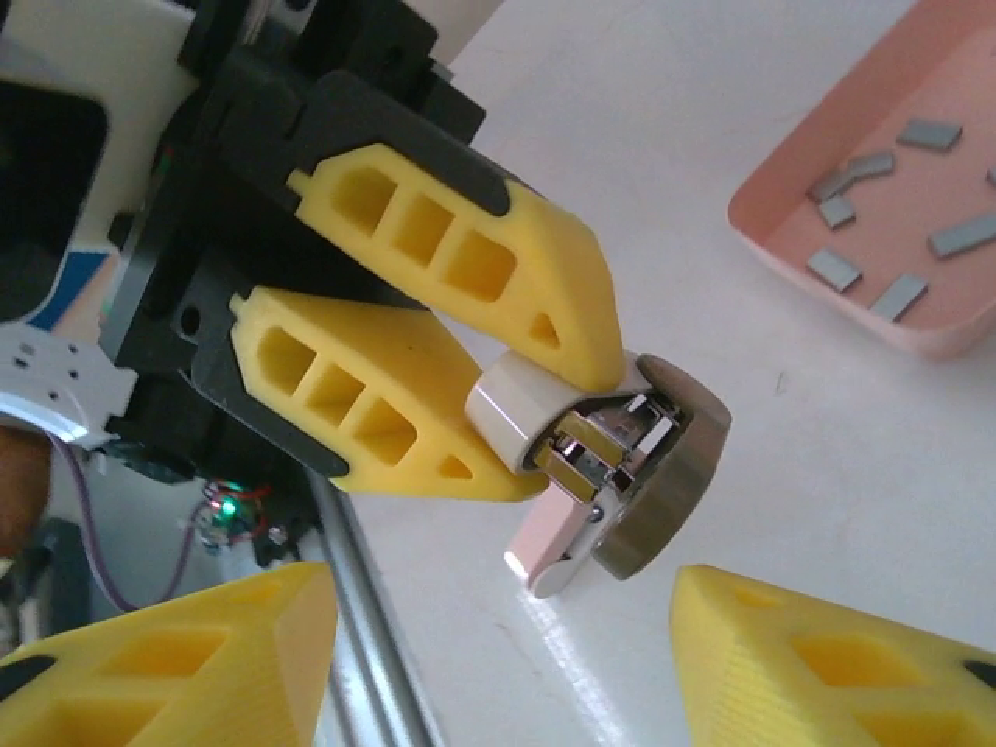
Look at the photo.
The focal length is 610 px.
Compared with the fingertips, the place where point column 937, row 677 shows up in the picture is lower.
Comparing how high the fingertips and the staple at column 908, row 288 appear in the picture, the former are lower.
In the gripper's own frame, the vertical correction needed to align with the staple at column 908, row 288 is 0.8 inches down.
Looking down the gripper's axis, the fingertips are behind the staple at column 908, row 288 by 8.2 inches.
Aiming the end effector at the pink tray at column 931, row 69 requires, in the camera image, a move up.
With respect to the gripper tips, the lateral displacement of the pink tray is 9.1 inches right.
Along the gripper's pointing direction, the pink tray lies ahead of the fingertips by 11.7 inches.
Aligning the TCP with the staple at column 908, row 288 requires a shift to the right.
